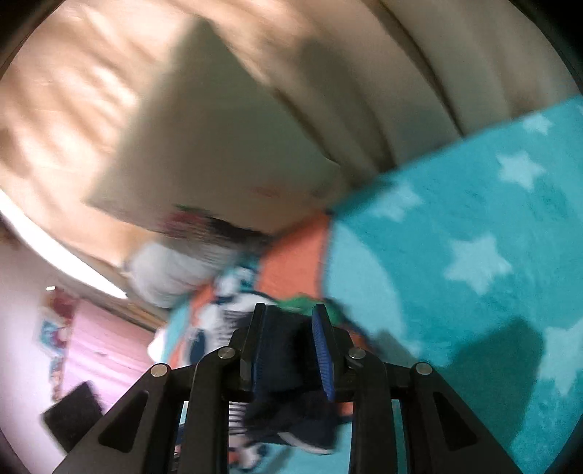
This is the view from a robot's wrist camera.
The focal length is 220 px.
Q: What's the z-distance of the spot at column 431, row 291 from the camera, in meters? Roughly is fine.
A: 0.16 meters
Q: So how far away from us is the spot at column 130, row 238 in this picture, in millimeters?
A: 476 millimeters
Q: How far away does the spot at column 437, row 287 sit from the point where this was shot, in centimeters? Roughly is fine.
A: 15 centimeters
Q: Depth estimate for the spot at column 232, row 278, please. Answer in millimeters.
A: 404 millimeters
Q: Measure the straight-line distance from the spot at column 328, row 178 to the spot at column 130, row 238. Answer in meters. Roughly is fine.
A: 0.51 meters
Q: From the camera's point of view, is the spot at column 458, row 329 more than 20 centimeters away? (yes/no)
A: No
